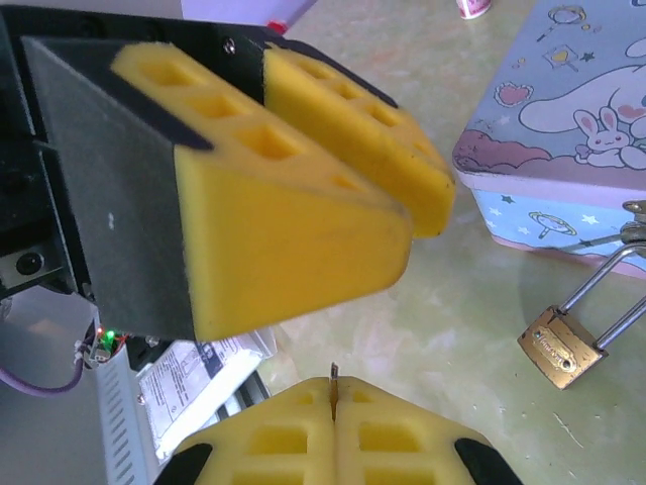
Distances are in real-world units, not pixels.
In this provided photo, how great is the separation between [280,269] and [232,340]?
0.781 feet

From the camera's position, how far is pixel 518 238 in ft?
0.730

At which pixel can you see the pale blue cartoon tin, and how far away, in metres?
(565,121), 0.173 metres

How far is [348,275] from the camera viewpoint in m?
0.070

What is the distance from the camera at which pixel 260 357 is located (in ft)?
0.937

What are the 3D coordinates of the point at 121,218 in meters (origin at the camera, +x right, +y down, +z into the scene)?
(-0.035, -0.004, 0.066)

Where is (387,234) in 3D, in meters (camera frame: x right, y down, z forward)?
(0.011, -0.001, 0.068)

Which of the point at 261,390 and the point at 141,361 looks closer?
the point at 261,390

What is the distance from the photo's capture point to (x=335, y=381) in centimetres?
8.7

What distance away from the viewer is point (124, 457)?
0.315 m

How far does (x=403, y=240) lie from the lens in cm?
7.0

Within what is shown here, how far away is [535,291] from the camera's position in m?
0.215

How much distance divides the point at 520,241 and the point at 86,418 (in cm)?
41.2

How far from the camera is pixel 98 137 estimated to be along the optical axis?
6.1 centimetres

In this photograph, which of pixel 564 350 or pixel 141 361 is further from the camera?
pixel 141 361

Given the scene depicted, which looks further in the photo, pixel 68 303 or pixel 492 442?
pixel 68 303

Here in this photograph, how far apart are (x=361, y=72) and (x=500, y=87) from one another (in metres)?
0.251

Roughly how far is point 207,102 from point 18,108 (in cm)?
4.5

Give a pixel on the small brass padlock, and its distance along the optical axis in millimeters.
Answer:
(557,349), 179 millimeters

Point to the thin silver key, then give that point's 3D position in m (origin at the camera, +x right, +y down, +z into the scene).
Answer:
(333, 386), at (0.002, 0.031, 0.084)
